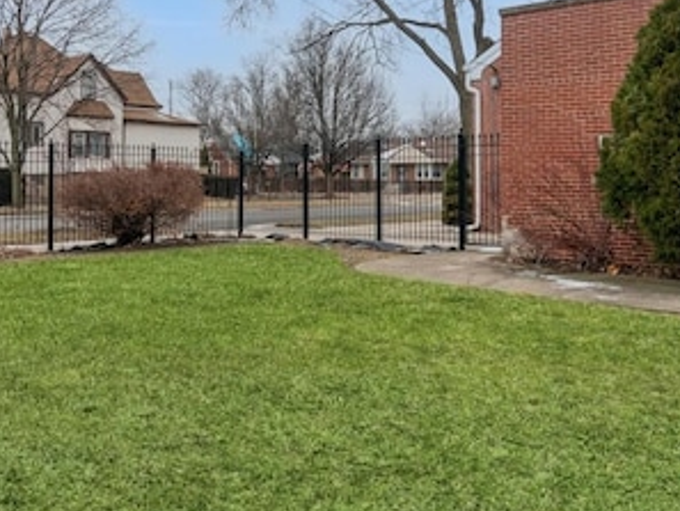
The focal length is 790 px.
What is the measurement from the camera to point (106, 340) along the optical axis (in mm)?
5551

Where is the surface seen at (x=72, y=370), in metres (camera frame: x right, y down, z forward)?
(-1.64, 0.70, 4.80)

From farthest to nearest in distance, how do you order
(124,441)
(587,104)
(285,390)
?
(587,104) > (285,390) > (124,441)

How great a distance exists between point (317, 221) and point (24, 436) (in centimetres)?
1656

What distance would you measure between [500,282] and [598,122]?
8.94 feet

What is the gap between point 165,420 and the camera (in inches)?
155

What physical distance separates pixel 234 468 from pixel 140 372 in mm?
1592

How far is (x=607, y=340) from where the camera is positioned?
5.62 meters

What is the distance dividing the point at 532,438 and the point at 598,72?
7.05m

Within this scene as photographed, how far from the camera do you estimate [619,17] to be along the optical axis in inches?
372

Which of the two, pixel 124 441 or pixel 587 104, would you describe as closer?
pixel 124 441

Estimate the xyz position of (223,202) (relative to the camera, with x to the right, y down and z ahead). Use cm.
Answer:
(-309, -140, 2051)

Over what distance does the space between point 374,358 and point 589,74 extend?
20.3ft

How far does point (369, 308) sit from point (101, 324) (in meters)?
2.21

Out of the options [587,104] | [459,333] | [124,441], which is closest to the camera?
[124,441]

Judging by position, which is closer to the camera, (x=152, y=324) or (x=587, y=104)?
(x=152, y=324)

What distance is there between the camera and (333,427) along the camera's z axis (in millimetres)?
3868

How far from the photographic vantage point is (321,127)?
4526 centimetres

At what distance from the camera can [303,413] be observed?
405 centimetres

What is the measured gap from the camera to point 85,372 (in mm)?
4755

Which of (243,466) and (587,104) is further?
(587,104)

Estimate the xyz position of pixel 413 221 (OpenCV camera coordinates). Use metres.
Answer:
(1.85, -0.90, 20.18)

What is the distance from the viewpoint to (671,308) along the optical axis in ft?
23.0
